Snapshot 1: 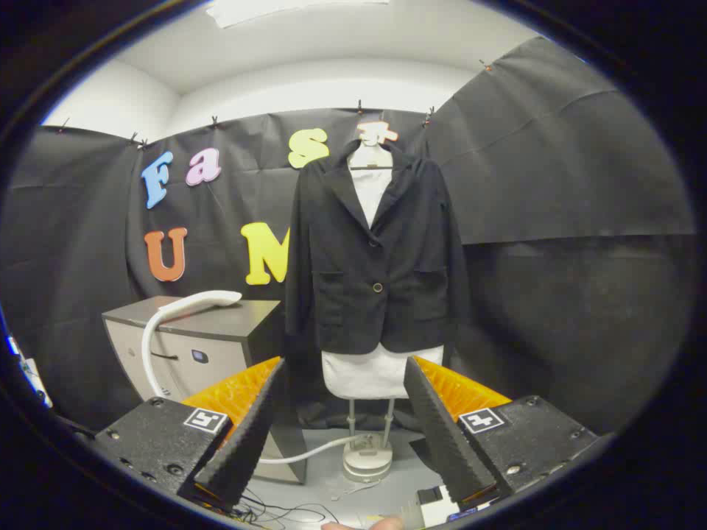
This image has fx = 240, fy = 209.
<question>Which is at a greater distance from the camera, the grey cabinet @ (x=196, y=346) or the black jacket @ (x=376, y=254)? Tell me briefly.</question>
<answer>Looks like the black jacket.</answer>
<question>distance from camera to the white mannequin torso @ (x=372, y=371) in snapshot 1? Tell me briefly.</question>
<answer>23.2 inches, roughly.</answer>
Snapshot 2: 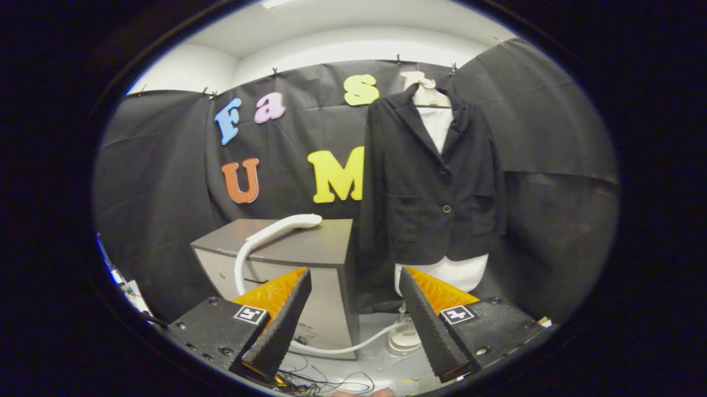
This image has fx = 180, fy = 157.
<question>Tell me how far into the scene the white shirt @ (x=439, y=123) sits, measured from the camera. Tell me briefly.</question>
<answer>Somewhere near 18.0 inches.</answer>
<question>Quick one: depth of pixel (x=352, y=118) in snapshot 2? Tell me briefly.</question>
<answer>33.3 inches.</answer>
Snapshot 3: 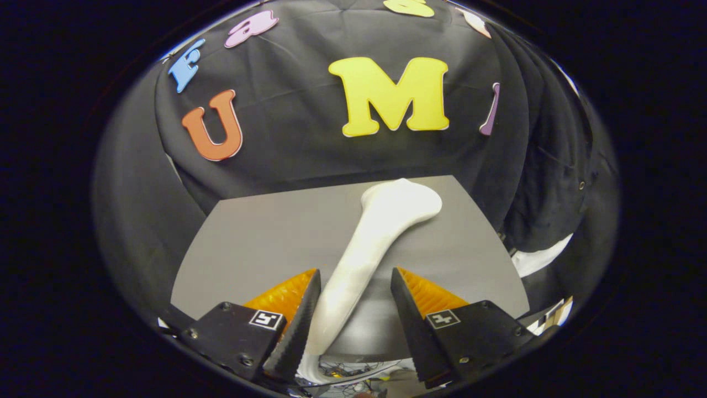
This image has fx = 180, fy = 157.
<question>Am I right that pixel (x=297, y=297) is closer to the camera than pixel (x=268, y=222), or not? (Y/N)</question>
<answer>Y</answer>
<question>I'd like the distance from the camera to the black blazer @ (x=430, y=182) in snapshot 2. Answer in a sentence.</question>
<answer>I'd estimate 18.9 inches.</answer>
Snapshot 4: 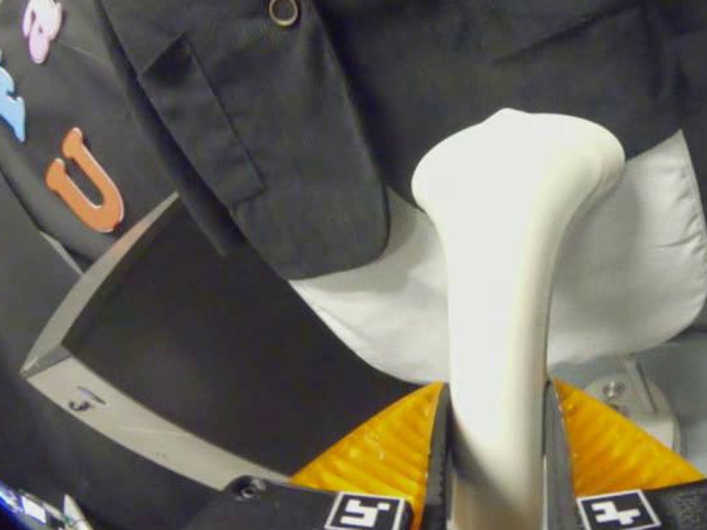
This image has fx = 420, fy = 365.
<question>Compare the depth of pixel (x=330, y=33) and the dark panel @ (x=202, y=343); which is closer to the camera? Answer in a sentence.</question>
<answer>Pixel (x=330, y=33) is closer.</answer>
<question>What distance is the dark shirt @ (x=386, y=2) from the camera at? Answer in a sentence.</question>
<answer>The depth is 7.7 inches.</answer>
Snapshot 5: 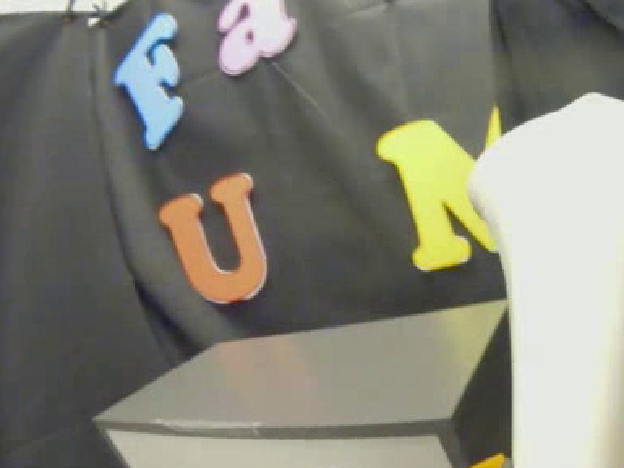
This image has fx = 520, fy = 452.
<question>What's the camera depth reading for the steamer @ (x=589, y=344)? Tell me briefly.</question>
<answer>Looks like 4.6 inches.</answer>
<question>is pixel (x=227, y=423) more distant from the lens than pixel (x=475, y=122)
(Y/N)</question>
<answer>N</answer>
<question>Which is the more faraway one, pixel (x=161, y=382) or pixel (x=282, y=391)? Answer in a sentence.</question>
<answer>I'd go with pixel (x=161, y=382).</answer>
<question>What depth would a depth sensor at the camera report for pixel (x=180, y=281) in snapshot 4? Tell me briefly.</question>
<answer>Approximately 17.0 inches.</answer>
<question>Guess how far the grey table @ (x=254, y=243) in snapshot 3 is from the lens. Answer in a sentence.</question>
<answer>It's 8.6 inches away.</answer>
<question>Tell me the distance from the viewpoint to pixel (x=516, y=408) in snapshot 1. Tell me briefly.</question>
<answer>Looks like 2.4 inches.</answer>
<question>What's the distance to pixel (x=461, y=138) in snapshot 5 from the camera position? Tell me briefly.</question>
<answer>Approximately 35.9 inches.</answer>
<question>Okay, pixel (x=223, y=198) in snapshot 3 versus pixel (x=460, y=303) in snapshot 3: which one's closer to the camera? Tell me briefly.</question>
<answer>Going with pixel (x=460, y=303) in snapshot 3.</answer>
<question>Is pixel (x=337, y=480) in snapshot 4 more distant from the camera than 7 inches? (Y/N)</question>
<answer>N</answer>
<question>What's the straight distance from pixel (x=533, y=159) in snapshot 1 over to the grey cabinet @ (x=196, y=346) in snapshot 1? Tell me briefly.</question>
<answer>Straight line: 39.1 inches.</answer>
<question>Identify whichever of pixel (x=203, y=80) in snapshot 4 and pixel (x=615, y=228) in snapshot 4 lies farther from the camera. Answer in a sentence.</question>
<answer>Pixel (x=203, y=80) in snapshot 4 is the more distant one.</answer>
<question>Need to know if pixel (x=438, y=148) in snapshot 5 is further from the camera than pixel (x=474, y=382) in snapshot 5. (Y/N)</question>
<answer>Y</answer>
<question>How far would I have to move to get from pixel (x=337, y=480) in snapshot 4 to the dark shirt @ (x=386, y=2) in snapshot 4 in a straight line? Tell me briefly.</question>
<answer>Looks like 9.8 inches.</answer>
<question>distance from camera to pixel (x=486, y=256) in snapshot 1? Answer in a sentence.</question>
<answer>I'd estimate 28.8 inches.</answer>
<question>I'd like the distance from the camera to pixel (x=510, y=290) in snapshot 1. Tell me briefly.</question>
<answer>25.2 inches or so.</answer>
